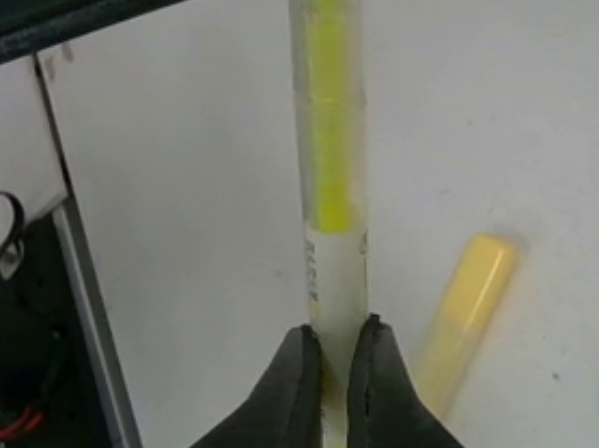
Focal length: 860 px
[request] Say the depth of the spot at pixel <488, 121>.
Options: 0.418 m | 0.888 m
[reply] 0.418 m
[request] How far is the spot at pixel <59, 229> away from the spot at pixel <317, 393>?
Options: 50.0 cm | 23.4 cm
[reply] 50.0 cm
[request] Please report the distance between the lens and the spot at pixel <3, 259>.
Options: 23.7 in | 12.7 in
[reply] 23.7 in
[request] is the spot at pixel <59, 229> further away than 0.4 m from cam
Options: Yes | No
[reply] Yes
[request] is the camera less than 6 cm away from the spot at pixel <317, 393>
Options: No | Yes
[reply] No
